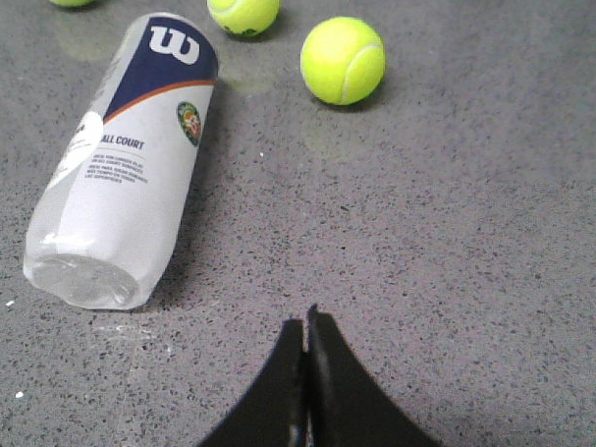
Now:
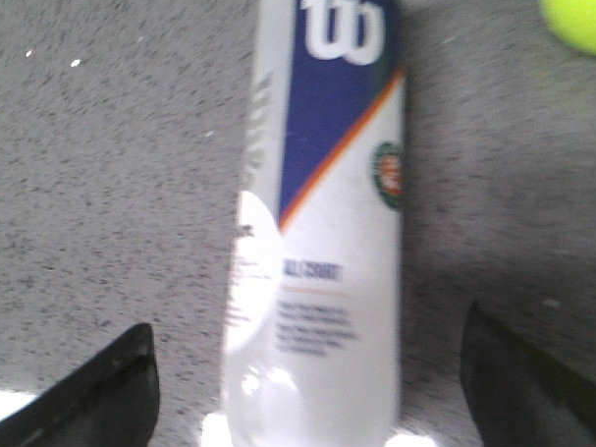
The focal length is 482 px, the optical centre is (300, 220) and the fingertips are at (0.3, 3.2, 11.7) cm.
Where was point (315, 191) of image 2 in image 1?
[135, 105]
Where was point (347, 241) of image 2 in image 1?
[152, 134]
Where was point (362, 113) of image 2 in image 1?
[178, 82]
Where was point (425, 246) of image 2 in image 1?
[216, 197]
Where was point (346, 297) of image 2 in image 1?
[143, 159]
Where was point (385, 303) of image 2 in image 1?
[172, 177]
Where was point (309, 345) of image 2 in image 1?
[109, 175]
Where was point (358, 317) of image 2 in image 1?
[150, 171]
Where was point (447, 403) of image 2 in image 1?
[212, 286]
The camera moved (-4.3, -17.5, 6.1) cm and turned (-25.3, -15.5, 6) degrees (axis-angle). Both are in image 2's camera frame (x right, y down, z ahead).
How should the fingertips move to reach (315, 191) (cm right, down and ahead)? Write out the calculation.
Match in image 1: (135, 105)
Lens distortion: small
With the camera's turn undone = (135, 105) rotated by (25.3, 15.5, -6) degrees = (228, -133)
Parallax in y = -133 - 191 = -324 px
Pixels from centre = -133 - 220 = -353 px
Depth = (focal length * move down - pixels from centre * move ahead) / parallax = (482 * (-17.5) - (-353) * 6.1) / (-324) = (-8435 - (-2153.3)) / (-324) = -6281.7 / (-324) = 19.4 cm
Right of the camera = (x - centre x) * depth / focal length = (315 - 300) * 19.4 / 482 = 0.6 cm
Down from the camera = (y - centre y) * depth / focal length = (191 - 220) * 19.4 / 482 = -1.2 cm
Offset = (right, down, depth) - fingertips = (0.6, -1.2, 19.4) - (0.3, 3.2, 11.7) = (0.3, -4.4, 7.7) cm
Between the fingers? no
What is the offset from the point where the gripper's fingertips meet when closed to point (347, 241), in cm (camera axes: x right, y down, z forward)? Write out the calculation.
Match in image 1: (152, 134)
Lens distortion: small
With the camera's turn undone = (152, 134) rotated by (25.3, 15.5, -6) degrees = (252, -98)
Parallax in y = -98 - 241 = -339 px
Pixels from centre = -98 - 220 = -318 px
Depth = (focal length * move down - pixels from centre * move ahead) / parallax = (482 * (-17.5) - (-318) * 6.1) / (-339) = (-8435 - (-1939.8)) / (-339) = -6495.2 / (-339) = 19.2 cm
Right of the camera = (x - centre x) * depth / focal length = (347 - 300) * 19.2 / 482 = 1.9 cm
Down from the camera = (y - centre y) * depth / focal length = (241 - 220) * 19.2 / 482 = 0.8 cm
Offset = (right, down, depth) - fingertips = (1.9, 0.8, 19.2) - (0.3, 3.2, 11.7) = (1.6, -2.4, 7.5) cm
Between the fingers? no
